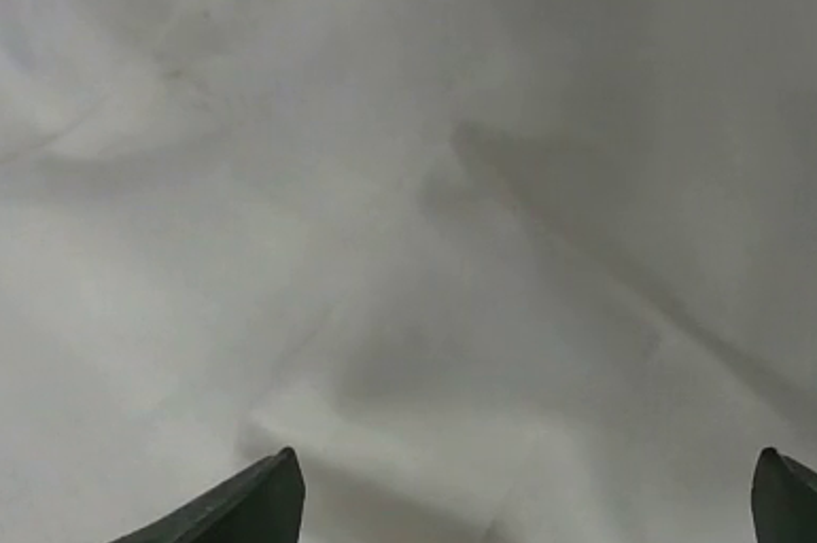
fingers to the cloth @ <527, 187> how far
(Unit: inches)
approx. 2.2 inches
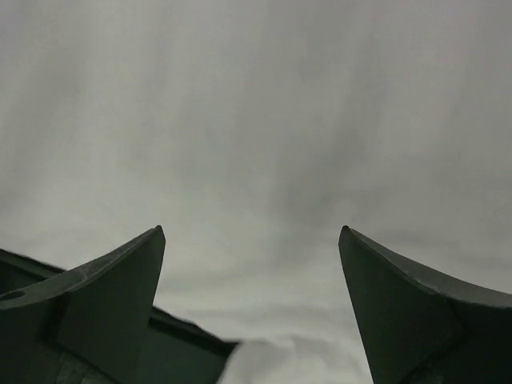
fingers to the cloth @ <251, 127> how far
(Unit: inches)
approx. 4.4 inches
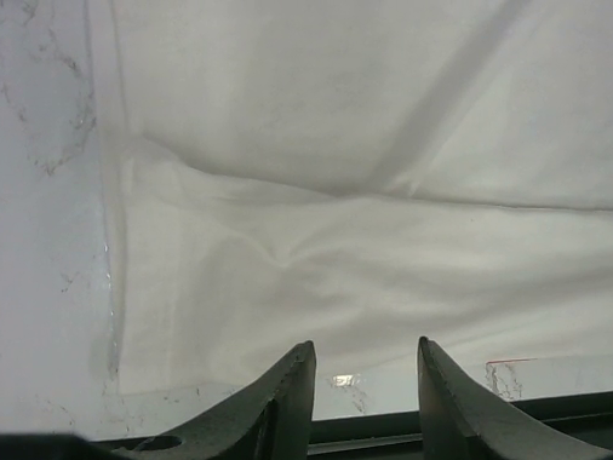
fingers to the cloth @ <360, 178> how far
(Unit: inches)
approx. 5.7 inches
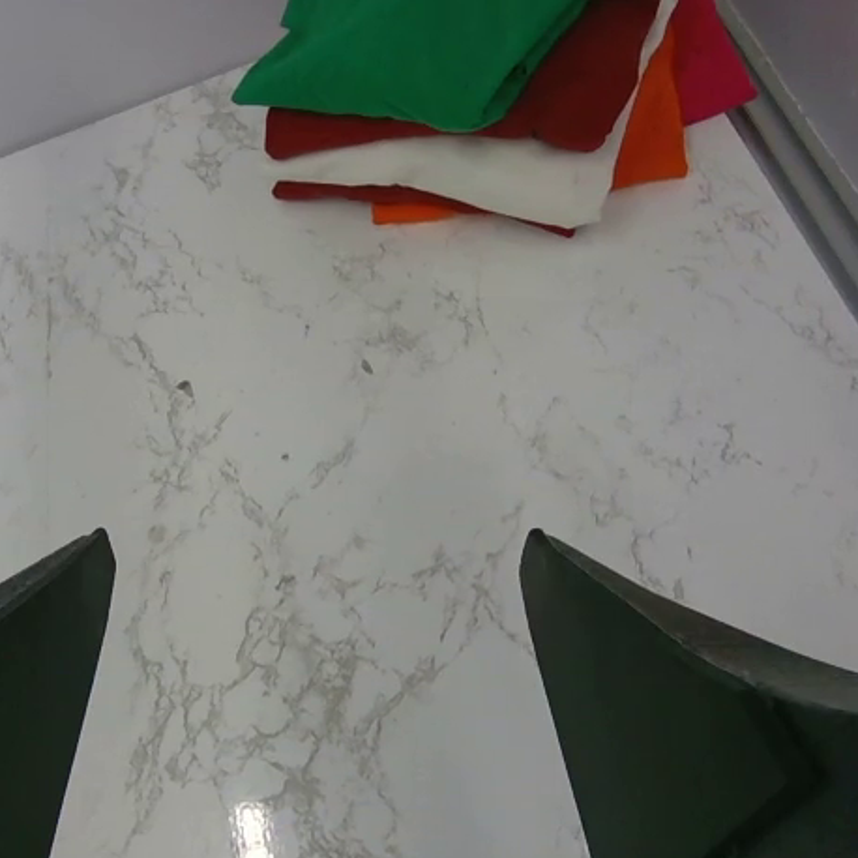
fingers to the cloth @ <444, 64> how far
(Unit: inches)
approx. 13.4 inches
